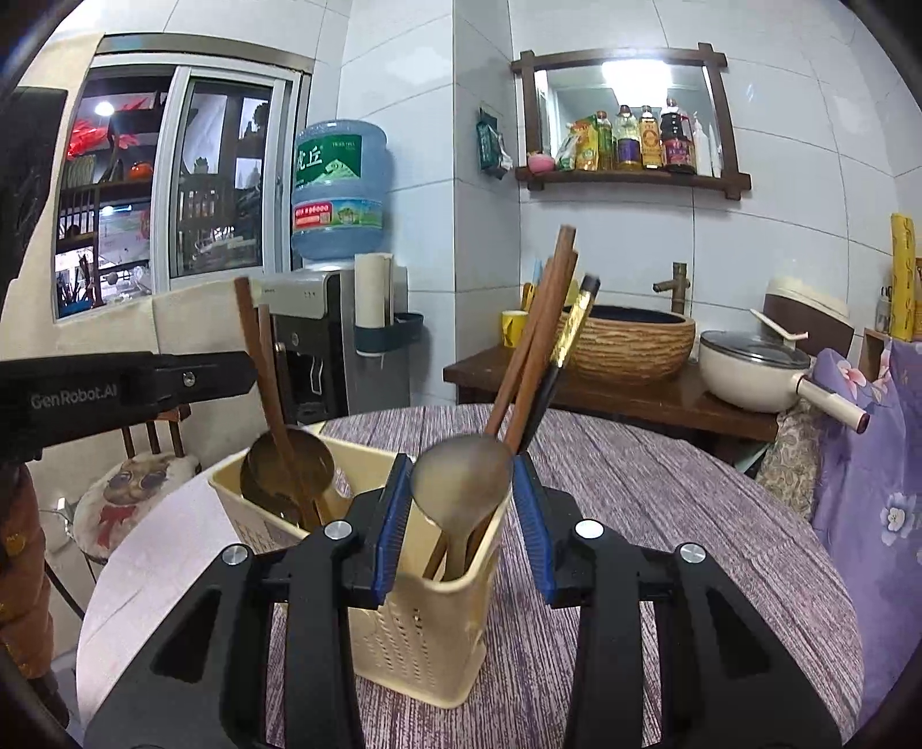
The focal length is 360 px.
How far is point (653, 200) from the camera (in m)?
0.88
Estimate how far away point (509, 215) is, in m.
1.08
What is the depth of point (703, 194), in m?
0.79
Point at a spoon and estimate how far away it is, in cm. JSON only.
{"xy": [462, 477], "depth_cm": 11.3}
